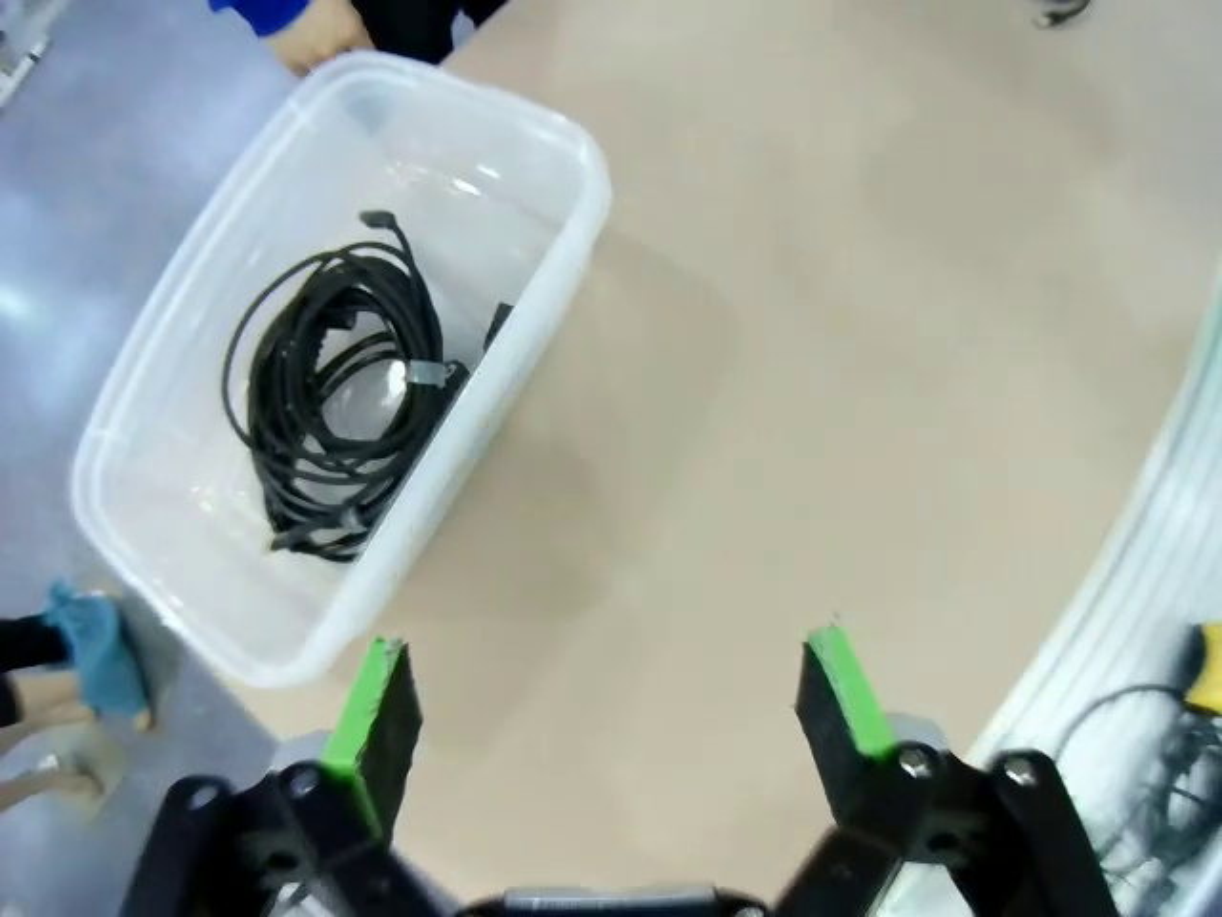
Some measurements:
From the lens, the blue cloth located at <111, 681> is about 1.25 m away.
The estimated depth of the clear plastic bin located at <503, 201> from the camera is 0.42 m.
